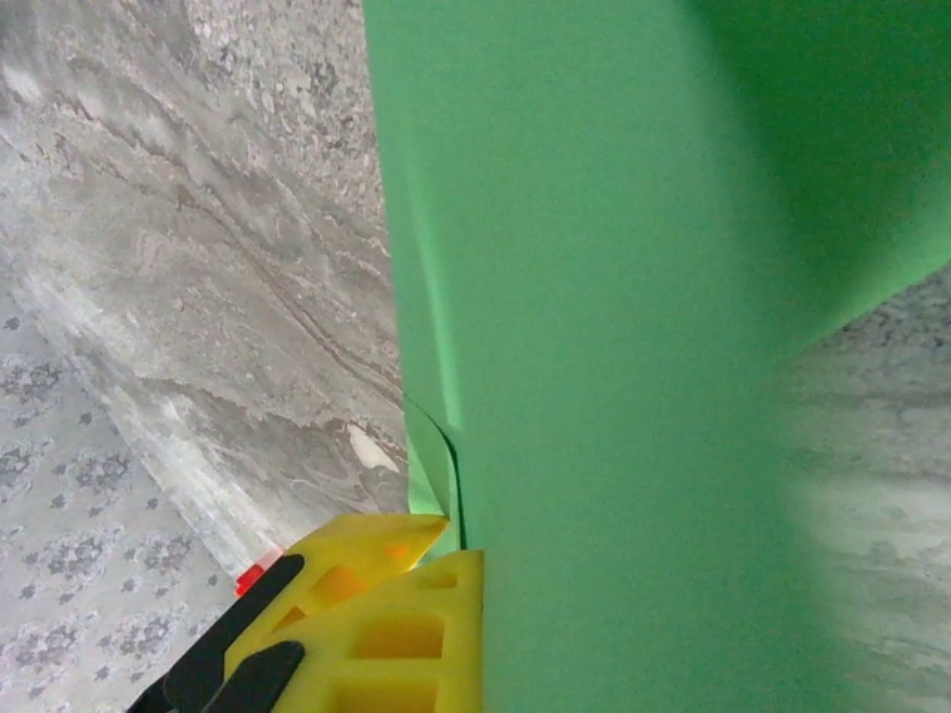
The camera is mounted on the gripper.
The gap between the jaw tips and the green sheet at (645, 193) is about 0.063 metres.
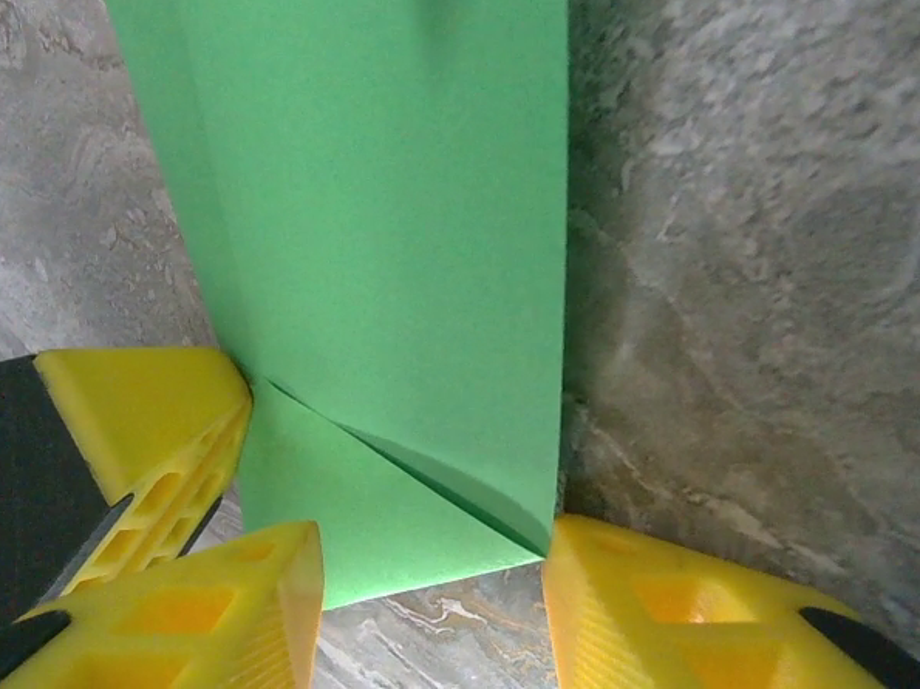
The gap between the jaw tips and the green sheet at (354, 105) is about 0.068 metres.
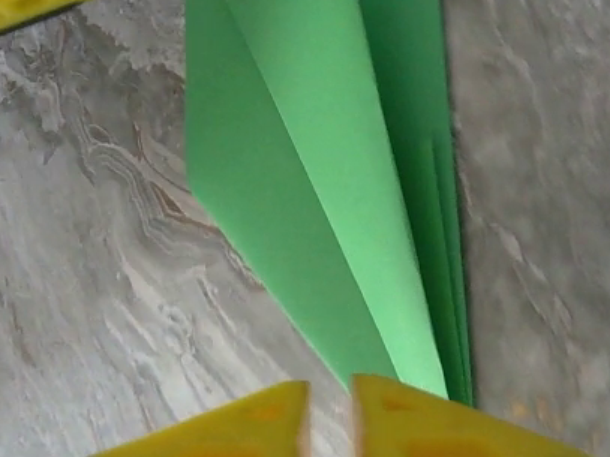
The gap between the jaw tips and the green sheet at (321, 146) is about 0.084 metres.
